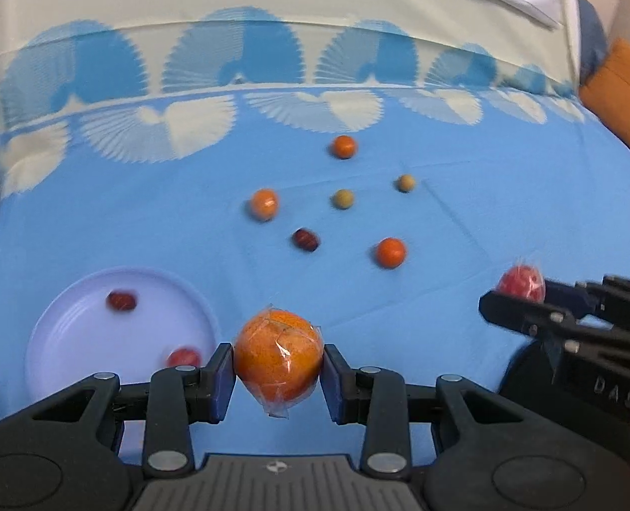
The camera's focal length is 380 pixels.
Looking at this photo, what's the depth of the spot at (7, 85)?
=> 40.6 cm
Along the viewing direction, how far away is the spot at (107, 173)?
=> 49.3 cm
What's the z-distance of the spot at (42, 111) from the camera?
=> 47.0 cm
